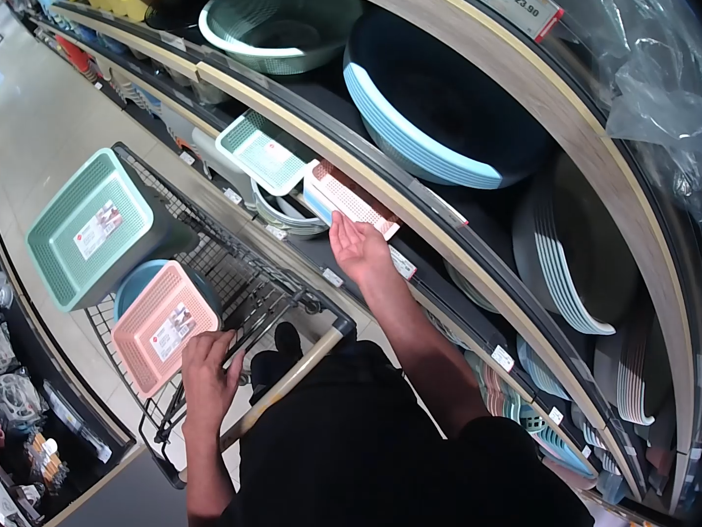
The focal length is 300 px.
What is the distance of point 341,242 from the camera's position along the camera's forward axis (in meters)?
0.51

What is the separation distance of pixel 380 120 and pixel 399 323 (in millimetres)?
261

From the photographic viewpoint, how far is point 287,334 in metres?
1.37

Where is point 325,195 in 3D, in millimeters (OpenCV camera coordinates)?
(-49, -136, 597)

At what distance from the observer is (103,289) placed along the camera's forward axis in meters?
0.52

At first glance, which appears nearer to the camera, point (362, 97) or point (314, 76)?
point (362, 97)

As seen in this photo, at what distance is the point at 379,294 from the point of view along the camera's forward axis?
427 millimetres

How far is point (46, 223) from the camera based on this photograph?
1.347ft

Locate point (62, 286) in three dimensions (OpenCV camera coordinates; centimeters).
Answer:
(-61.4, 5.3, 42.6)

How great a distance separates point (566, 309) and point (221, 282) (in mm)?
959

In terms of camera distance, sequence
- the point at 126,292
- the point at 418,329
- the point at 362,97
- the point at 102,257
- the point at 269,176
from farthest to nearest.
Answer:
the point at 269,176
the point at 126,292
the point at 102,257
the point at 418,329
the point at 362,97

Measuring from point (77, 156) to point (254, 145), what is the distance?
163.5cm

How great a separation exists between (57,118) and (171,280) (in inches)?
87.52

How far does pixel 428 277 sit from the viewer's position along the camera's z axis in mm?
751

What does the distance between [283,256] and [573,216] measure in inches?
47.06

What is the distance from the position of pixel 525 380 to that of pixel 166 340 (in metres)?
1.00

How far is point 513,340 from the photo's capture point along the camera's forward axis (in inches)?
29.14

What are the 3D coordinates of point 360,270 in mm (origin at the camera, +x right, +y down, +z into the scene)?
(14, 10, 445)

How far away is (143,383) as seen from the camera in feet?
1.71

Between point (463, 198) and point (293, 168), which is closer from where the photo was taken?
point (463, 198)

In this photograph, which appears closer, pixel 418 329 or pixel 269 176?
pixel 418 329

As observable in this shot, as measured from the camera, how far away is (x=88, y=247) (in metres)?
0.48

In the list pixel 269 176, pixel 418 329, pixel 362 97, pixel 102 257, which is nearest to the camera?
pixel 362 97
